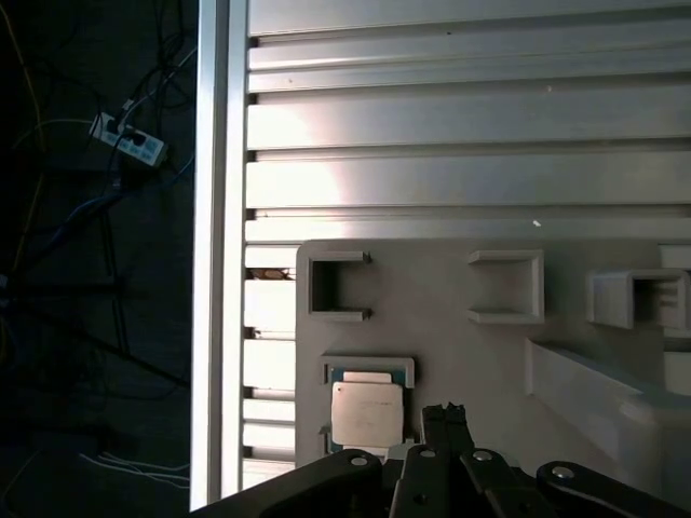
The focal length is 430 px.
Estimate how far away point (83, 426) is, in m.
1.232
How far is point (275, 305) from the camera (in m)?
0.282
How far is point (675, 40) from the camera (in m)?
0.253
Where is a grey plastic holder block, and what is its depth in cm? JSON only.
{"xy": [514, 270], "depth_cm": 25.5}
